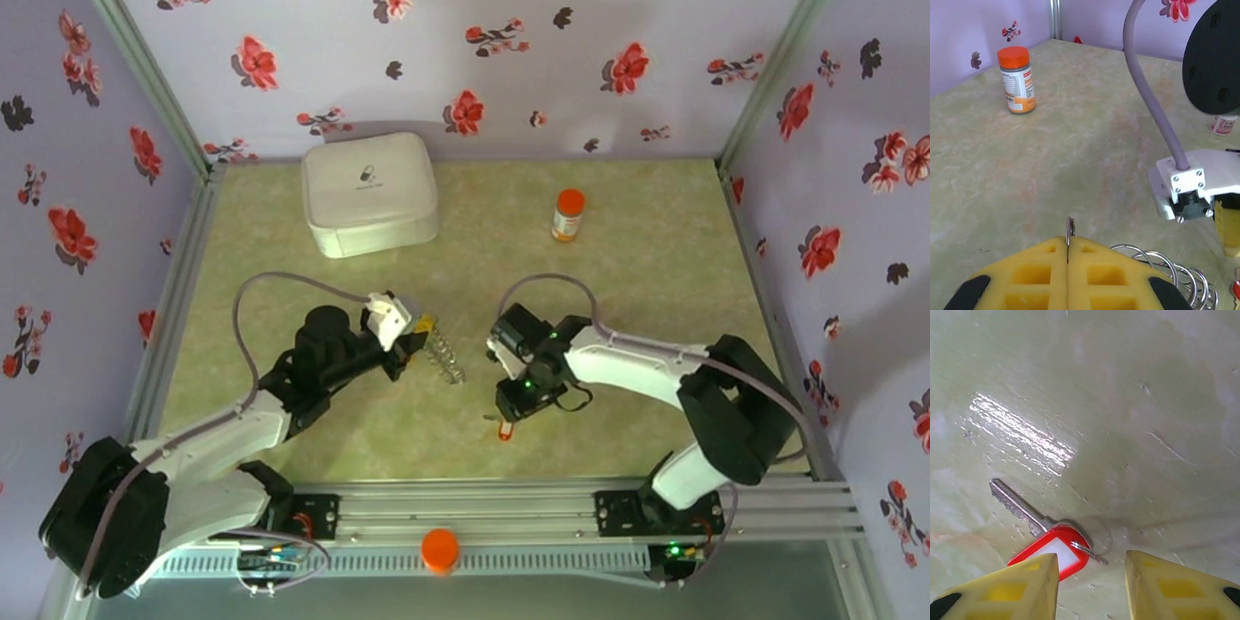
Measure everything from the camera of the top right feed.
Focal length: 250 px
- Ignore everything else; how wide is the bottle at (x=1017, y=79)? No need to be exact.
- Roughly 5 cm.
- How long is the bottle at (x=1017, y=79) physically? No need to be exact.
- Roughly 12 cm.
